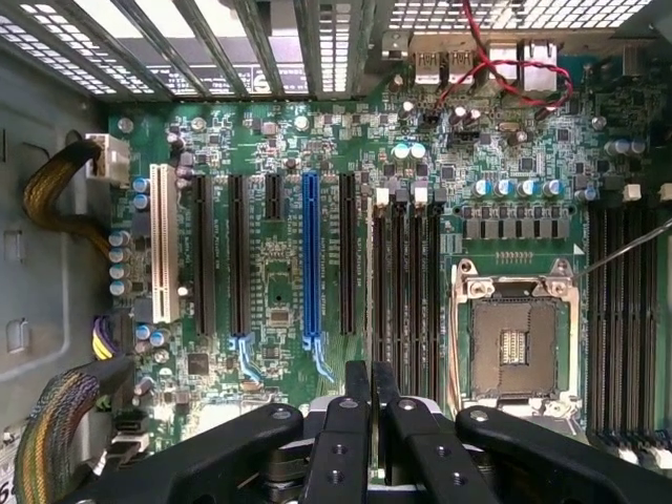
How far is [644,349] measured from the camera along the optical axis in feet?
0.770

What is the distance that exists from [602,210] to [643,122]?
0.057m

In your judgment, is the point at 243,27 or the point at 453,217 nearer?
the point at 243,27

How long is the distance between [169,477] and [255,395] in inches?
6.54

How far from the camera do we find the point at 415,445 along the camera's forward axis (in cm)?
8.8

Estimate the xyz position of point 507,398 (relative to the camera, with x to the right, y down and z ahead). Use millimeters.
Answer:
(99, 81, 236)

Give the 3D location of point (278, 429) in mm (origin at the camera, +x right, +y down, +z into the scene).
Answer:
(-13, 40, 96)

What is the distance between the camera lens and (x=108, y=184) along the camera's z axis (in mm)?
230

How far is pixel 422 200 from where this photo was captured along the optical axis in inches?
8.47

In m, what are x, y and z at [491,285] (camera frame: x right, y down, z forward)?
(0.089, 0.016, 0.234)

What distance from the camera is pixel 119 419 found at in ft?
0.755

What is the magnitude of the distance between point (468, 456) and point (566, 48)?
0.218 metres

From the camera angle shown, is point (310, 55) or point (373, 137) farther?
point (373, 137)

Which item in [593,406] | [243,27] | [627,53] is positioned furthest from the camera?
[593,406]

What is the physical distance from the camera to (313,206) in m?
0.224

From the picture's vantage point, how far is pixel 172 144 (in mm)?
223

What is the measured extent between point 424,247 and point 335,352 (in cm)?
7.8

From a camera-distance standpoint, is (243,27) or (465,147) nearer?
(243,27)

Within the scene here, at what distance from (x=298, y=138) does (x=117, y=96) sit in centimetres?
10.0

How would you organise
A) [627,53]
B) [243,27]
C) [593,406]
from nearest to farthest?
[243,27] → [627,53] → [593,406]

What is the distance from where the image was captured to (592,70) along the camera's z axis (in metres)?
0.231

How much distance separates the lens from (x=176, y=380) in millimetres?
236

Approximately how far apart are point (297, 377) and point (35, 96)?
0.622 ft
